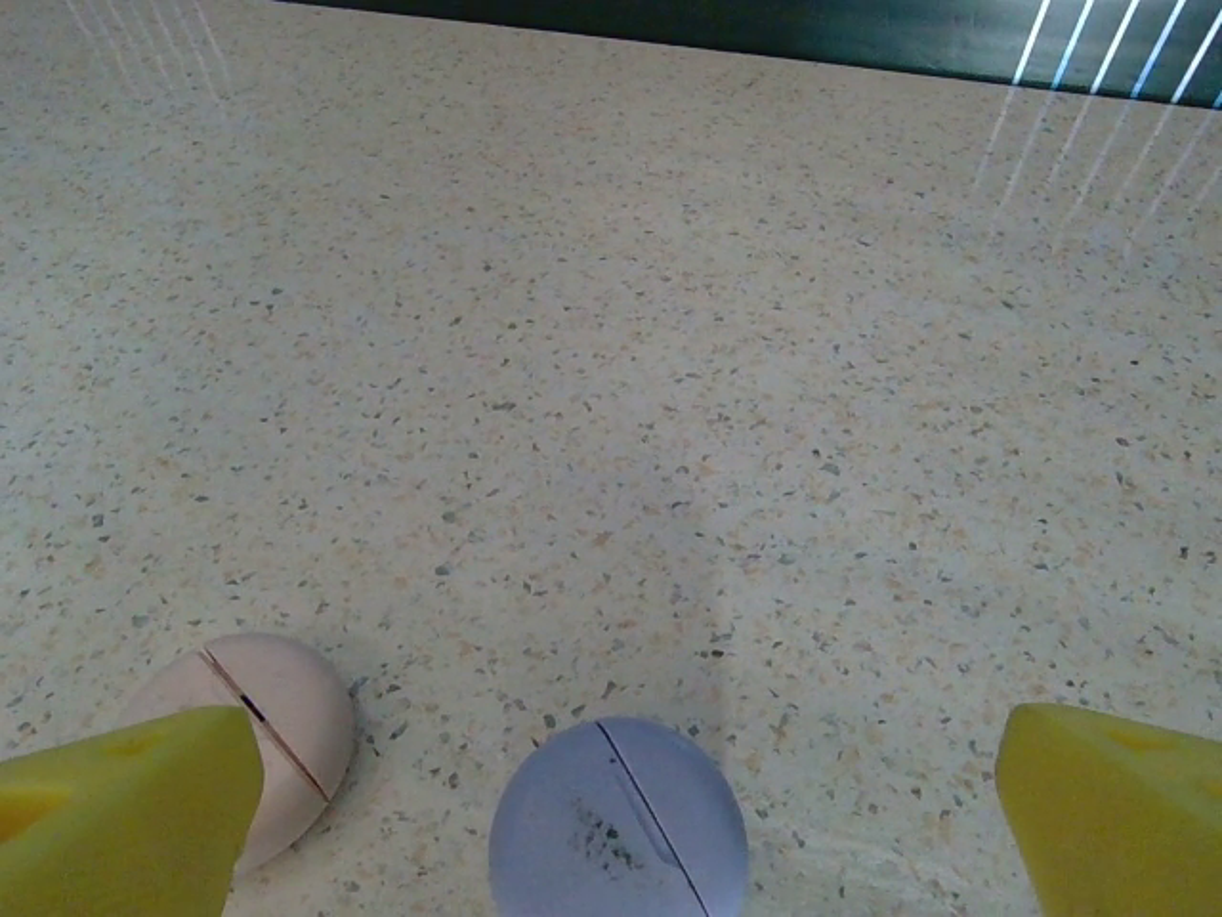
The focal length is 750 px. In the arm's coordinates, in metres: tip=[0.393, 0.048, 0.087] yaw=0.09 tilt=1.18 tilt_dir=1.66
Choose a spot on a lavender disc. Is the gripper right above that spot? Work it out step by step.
Lavender disc: pixel (615, 833)
Going straight down, the gripper lands at: (622, 859)
Offset right in the image ≈ -0.002 m
Offset up in the image ≈ 0.004 m
Image right, in the arm's axes = (cos(yaw), sin(yaw)) = (cos(0.09), sin(0.09)) = (0.996, 0.090)
Image up, in the arm's axes = (-sin(yaw), cos(yaw)) = (-0.090, 0.996)
Move = offset right * image right + offset up * image up = -0.002 * (0.996, 0.090) + 0.004 * (-0.090, 0.996) = (-0.002, 0.004) m
Goal = tip + move = (0.393, 0.048) + (-0.002, 0.004) = (0.391, 0.052) m
Distance to move = sqrt((-0.002)^2 + 0.004^2) = 0.004 m
Lined up (within 0.02 m)? 0.004 < 0.02, so yes
